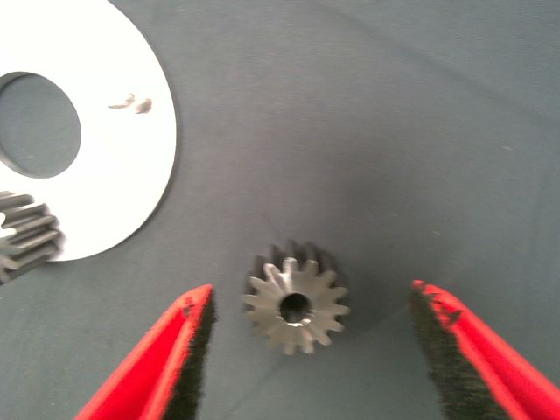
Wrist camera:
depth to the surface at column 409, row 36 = 6.4 inches
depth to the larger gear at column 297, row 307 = 6.4 inches
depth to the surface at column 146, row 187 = 6.7 inches
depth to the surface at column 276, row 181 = 6.9 inches
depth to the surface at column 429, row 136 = 6.8 inches
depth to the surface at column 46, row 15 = 6.0 inches
